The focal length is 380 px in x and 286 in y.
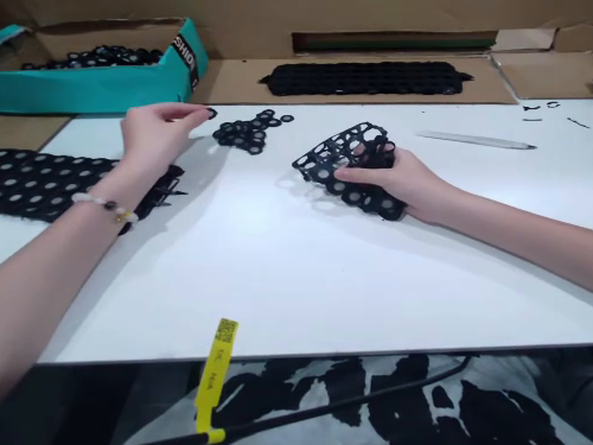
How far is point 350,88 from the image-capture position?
53.1 cm

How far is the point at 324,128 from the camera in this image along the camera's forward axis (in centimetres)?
49.4

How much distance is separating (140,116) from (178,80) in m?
0.16

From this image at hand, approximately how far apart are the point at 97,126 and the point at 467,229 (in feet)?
1.69

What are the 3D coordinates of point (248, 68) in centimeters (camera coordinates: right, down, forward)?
(-8.2, -34.1, 59.5)

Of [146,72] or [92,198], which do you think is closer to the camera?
[92,198]

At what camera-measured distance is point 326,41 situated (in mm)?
600

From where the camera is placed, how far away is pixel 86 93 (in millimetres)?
500

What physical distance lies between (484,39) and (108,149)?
0.66 metres

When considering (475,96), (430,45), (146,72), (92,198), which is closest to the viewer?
(92,198)

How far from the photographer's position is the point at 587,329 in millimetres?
310

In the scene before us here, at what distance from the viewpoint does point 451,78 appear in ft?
1.73

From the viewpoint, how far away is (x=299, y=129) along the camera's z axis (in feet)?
1.63

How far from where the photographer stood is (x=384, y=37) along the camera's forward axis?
58.5 centimetres

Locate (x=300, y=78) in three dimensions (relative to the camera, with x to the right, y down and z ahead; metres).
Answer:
(0.005, -0.300, 0.558)

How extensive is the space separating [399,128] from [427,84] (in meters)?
0.12

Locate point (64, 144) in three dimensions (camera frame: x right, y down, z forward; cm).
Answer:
(-29.7, -13.8, 51.4)

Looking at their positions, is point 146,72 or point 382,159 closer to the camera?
point 382,159

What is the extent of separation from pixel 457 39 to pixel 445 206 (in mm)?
505

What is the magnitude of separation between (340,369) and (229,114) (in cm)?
42.4

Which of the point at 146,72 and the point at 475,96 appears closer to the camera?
the point at 146,72

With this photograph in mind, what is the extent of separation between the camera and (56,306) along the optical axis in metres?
0.35

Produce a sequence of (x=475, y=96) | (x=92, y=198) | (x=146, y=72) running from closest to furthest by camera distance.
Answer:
1. (x=92, y=198)
2. (x=146, y=72)
3. (x=475, y=96)
